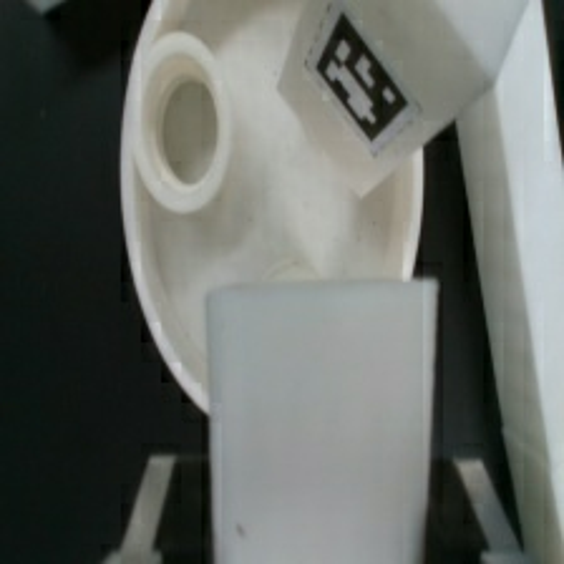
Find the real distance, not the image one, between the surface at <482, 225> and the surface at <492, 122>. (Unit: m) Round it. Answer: 0.03 m
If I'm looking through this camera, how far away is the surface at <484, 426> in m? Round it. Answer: 0.17 m
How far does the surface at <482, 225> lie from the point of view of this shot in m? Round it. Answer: 0.16 m
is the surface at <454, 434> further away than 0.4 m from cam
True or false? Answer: false
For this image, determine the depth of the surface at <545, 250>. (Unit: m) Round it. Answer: 0.14 m
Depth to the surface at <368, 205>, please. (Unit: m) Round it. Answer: 0.16 m
